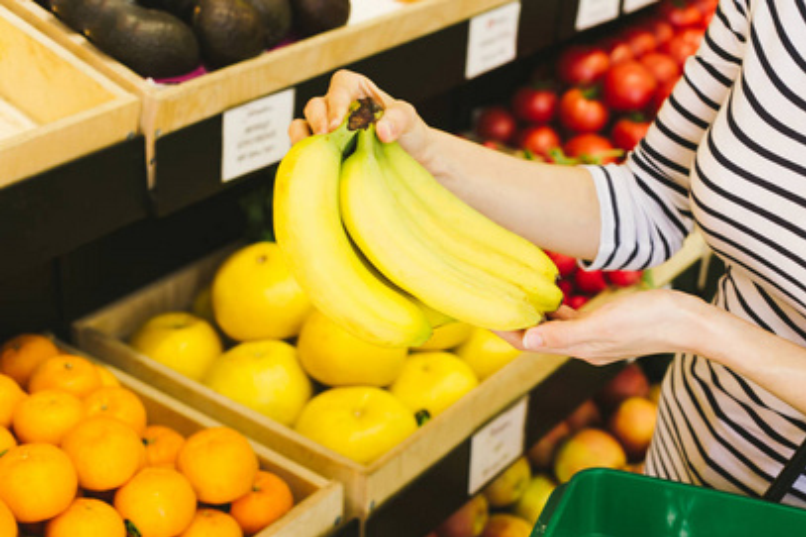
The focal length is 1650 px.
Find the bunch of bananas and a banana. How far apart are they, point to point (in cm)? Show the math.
Bunch of bananas: at (399, 244), depth: about 117.0 cm
Banana: at (335, 248), depth: about 115.8 cm
Gap in the image plane: about 4.4 cm
Depth gap = 117.0 - 115.8 = 1.2 cm
Straight-line distance = sqrt(gap in the image plane^2 + depth gap^2) = sqrt(4.4^2 + 1.2^2) = 4.6 cm
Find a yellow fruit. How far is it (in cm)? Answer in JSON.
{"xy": [357, 421], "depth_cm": 150.6}
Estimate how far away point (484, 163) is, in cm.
133.6
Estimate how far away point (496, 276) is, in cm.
120.6
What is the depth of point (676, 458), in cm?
141.6
